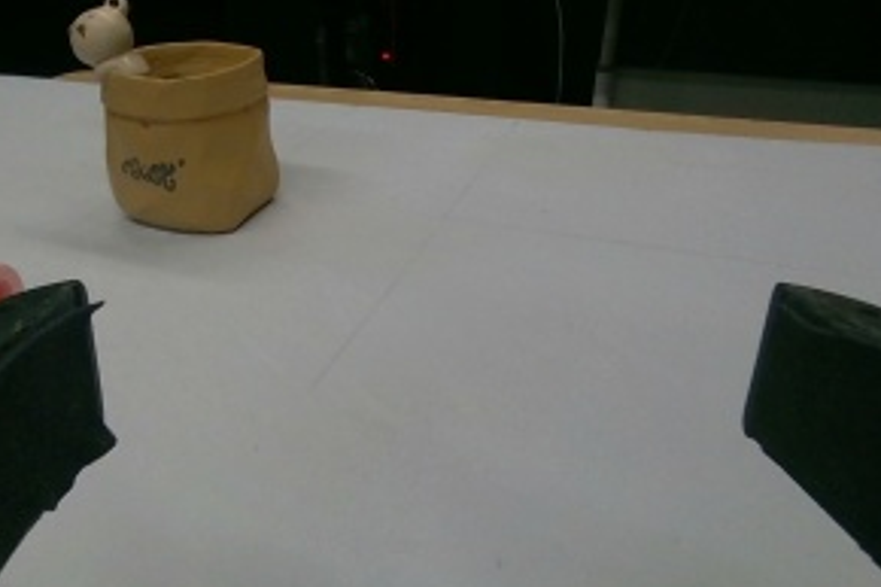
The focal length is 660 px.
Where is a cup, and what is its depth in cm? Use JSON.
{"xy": [183, 135], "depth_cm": 29.4}
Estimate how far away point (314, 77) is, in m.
1.76
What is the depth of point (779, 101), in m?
1.46
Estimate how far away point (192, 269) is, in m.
0.30
